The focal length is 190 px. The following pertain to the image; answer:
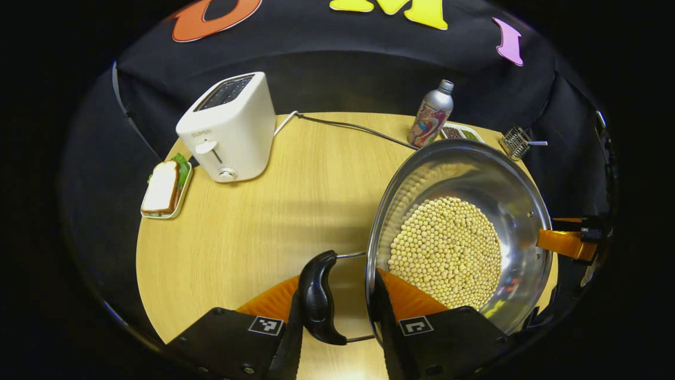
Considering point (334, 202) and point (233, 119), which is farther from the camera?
point (334, 202)

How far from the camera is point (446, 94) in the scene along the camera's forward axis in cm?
26.9

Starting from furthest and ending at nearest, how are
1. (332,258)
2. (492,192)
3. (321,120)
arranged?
(321,120), (492,192), (332,258)

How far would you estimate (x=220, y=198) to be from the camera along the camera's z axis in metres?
0.30

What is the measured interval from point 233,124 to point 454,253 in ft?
1.07

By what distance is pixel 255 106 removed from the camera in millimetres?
257

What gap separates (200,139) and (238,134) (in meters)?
0.06

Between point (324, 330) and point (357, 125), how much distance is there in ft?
1.40

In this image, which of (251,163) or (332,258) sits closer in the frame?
(332,258)

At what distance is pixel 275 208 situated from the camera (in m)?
0.29

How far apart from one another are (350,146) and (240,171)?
225mm

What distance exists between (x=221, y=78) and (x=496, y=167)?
57.7cm

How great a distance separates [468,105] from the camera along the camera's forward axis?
493 mm

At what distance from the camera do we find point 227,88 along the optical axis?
0.26 meters

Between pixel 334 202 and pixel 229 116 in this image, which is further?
pixel 334 202

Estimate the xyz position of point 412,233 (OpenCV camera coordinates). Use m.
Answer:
(0.077, 0.052, 0.179)

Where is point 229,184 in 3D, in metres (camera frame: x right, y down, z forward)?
(-0.206, -0.013, 0.315)

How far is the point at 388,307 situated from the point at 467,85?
0.70 meters

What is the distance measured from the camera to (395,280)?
109 millimetres

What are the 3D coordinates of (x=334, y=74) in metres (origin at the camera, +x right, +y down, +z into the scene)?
(-0.012, -0.323, 0.379)

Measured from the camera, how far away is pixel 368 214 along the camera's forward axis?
0.977ft

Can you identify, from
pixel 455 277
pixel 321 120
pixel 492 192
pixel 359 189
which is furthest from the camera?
pixel 321 120

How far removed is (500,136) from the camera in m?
0.47
